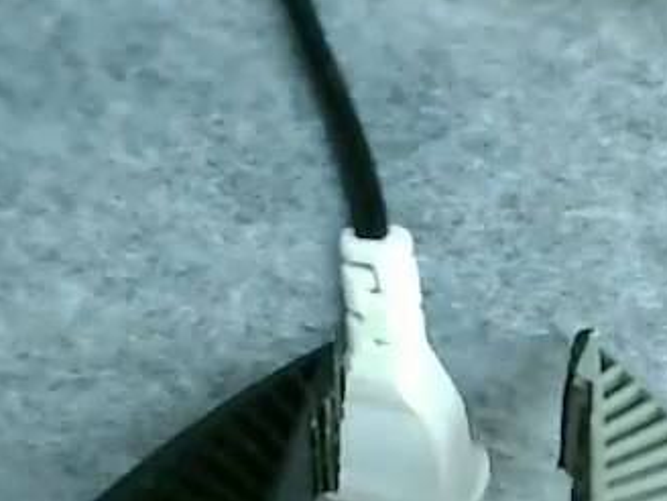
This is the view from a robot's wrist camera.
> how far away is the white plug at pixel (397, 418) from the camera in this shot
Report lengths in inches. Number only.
5.0
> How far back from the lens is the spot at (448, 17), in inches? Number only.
4.0
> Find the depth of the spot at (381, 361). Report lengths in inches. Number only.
4.9
